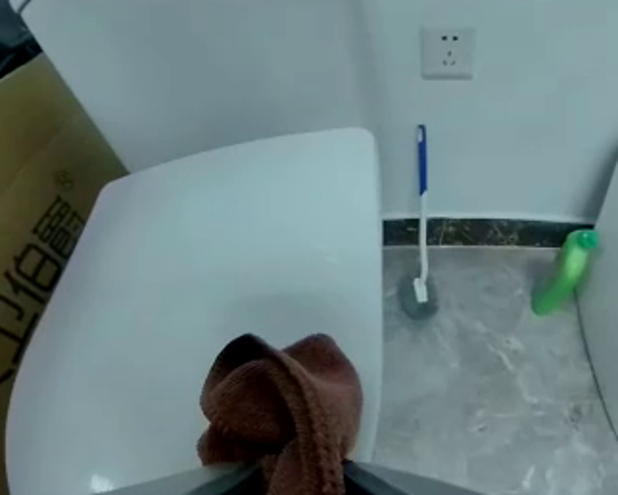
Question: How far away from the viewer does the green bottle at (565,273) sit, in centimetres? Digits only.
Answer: 45.1

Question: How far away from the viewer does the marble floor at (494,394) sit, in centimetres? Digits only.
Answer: 45.5

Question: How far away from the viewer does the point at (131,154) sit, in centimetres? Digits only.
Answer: 37.4

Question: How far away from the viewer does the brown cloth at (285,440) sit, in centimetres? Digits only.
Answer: 8.8

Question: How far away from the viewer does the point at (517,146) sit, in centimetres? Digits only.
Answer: 49.5

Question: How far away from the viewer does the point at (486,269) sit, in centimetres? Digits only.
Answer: 63.7

